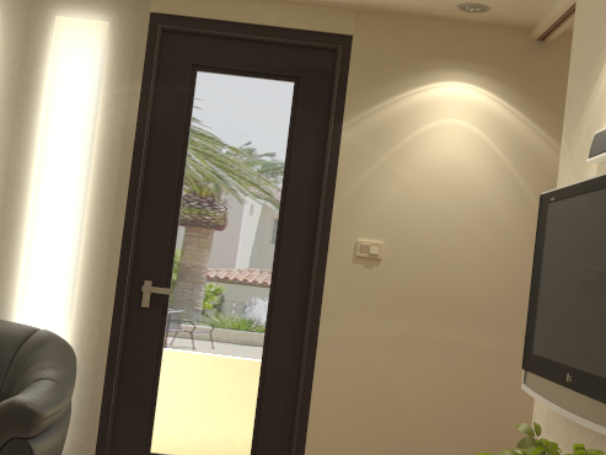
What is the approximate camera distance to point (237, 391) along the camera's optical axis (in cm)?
537

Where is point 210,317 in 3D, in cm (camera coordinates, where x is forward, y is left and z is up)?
(538, 46, -45)

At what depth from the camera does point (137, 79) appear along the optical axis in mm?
5350

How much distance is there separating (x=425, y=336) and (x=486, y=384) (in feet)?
1.22

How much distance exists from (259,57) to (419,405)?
1.88 meters

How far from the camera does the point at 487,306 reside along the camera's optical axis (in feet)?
17.5

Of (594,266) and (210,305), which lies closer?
(594,266)

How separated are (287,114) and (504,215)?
1.18m

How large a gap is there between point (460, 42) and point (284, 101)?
92 centimetres

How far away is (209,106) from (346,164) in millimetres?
740

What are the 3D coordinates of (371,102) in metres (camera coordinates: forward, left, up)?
(5.38, -0.34, 0.62)

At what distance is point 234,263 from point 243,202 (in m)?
0.31

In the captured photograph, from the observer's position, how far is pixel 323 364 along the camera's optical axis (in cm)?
532

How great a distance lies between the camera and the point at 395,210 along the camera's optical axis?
5.36 m

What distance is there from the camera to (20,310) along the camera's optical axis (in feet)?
17.4

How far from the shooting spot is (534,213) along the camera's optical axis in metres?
5.36

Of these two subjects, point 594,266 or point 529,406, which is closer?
point 594,266

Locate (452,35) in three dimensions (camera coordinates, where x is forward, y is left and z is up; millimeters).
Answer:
(5394, -741, 952)

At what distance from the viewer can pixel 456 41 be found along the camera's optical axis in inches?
212

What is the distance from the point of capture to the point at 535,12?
16.7 feet
